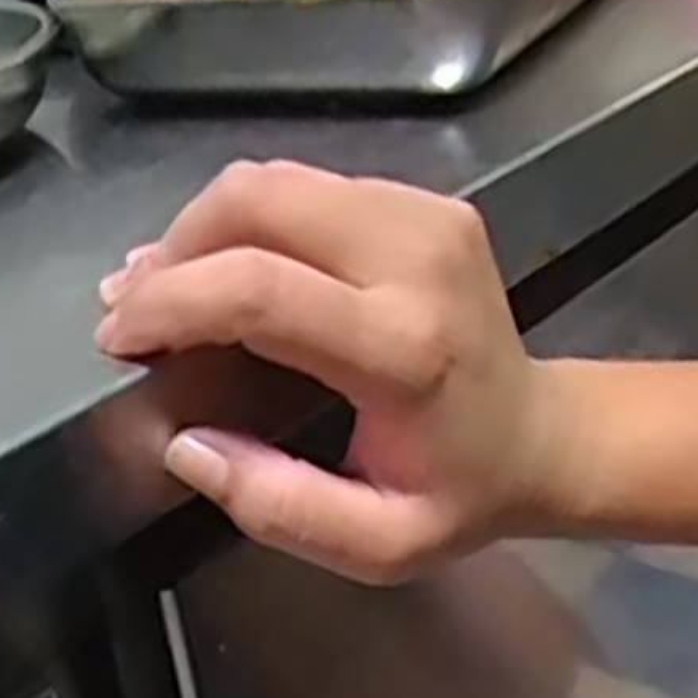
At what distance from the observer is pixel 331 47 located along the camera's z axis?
1.504 ft

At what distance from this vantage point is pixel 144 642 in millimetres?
364

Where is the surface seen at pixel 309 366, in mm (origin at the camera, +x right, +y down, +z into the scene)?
(-9, 4, 294)

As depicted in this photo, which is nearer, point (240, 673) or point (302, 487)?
point (302, 487)

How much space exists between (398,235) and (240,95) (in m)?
0.197

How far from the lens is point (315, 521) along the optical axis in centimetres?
30.4

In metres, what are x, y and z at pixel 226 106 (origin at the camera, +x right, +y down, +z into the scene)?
(-0.048, -0.094, 0.491)

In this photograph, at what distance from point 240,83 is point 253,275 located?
222 millimetres

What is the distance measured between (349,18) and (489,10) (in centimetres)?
4.8

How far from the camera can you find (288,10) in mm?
452

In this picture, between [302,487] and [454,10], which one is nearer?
[302,487]

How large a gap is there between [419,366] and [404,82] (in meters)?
0.189

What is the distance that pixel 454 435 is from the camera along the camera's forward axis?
12.29 inches

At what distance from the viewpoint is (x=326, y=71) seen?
0.469 meters

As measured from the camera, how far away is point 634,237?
51.3 centimetres

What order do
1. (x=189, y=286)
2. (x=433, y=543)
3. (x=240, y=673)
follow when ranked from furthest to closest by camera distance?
(x=240, y=673)
(x=433, y=543)
(x=189, y=286)

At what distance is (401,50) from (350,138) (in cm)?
3.6

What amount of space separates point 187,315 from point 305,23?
0.200 m

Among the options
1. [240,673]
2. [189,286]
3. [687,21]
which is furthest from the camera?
[687,21]

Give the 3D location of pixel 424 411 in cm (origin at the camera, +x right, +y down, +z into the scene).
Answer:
(1.8, 1.5, 30.3)

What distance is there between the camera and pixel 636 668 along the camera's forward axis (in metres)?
1.374

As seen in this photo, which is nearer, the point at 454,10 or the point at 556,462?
the point at 556,462

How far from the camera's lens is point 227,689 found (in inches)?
27.53
